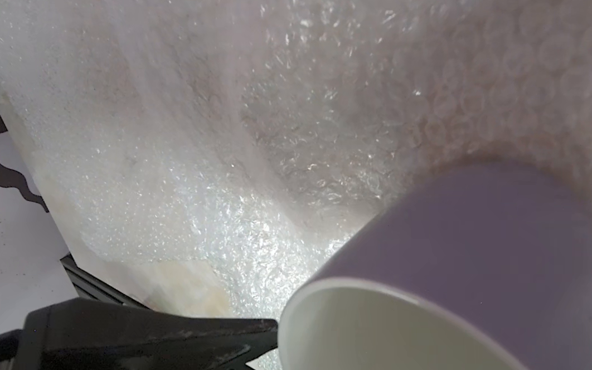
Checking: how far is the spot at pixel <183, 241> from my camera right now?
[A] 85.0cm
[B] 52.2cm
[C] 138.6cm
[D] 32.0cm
D
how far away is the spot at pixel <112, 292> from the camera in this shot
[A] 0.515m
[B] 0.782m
A
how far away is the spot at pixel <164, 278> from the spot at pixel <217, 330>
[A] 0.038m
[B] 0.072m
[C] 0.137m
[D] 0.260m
D
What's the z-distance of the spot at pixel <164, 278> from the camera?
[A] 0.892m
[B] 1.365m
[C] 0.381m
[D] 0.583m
C
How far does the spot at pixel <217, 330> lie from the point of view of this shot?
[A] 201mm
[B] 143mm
B
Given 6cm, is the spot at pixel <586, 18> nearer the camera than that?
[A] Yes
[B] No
B
